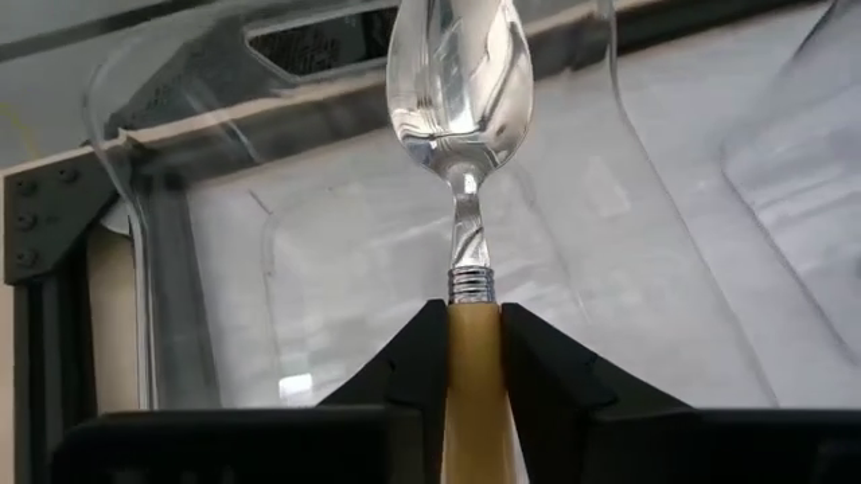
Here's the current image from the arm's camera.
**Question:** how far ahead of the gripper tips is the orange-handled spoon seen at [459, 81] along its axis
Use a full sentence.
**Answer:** Looking down the gripper's axis, the fingertips are behind the orange-handled spoon seen at [459, 81] by 2.5 centimeters.

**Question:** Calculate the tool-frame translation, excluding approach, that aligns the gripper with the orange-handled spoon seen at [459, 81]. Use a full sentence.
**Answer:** Along its own axes, the gripper should go toward the orange-handled spoon seen at [459, 81] by 0.4 centimeters left and 5.7 centimeters up.

